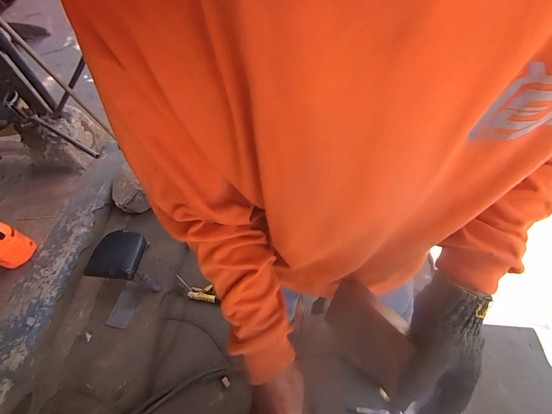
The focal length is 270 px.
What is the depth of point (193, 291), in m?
1.131
